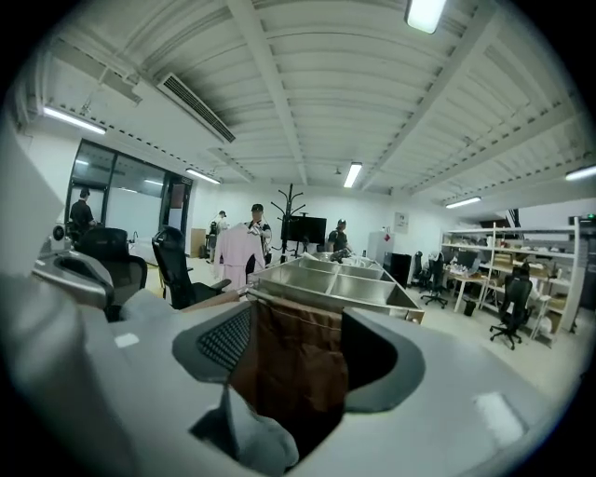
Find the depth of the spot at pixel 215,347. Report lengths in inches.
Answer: Around 2.8 in.
